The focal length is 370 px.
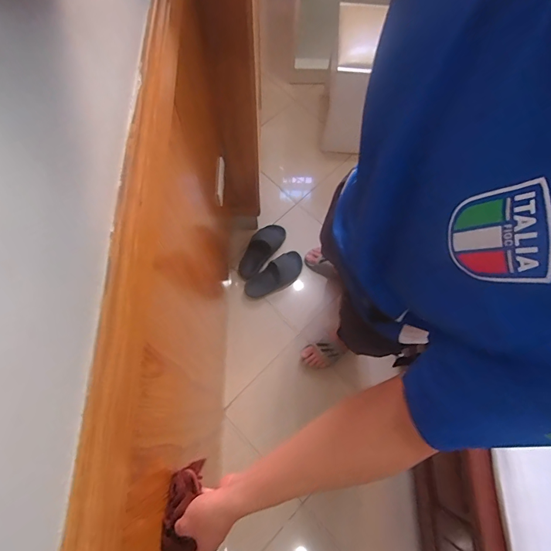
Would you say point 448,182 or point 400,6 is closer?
point 448,182

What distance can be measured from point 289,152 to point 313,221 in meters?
0.584

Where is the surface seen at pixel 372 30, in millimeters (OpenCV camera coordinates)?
(325, -821, 1248)

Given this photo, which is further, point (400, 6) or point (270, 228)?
point (270, 228)

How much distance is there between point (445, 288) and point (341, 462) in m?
0.232

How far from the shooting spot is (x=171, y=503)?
0.516 meters

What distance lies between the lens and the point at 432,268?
29.5cm

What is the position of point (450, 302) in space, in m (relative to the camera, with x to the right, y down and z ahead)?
(0.129, 0.020, 0.275)

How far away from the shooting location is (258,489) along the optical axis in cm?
44.4

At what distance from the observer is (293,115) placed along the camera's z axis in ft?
5.858

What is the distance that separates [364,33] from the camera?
125.7 centimetres

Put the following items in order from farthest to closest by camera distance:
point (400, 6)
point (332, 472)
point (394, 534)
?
1. point (394, 534)
2. point (332, 472)
3. point (400, 6)

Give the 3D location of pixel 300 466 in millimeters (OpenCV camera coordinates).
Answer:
(28, 218, 426)

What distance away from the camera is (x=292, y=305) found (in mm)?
1440

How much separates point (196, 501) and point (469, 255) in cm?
44.3

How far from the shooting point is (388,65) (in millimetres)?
313

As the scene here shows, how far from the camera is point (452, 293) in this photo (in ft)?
0.894

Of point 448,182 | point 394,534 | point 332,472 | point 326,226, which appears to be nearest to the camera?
point 448,182

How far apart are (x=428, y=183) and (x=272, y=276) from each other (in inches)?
46.02

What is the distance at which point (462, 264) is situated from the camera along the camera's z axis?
259mm

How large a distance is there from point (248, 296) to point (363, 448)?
109.0 centimetres

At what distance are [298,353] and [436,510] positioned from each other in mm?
640
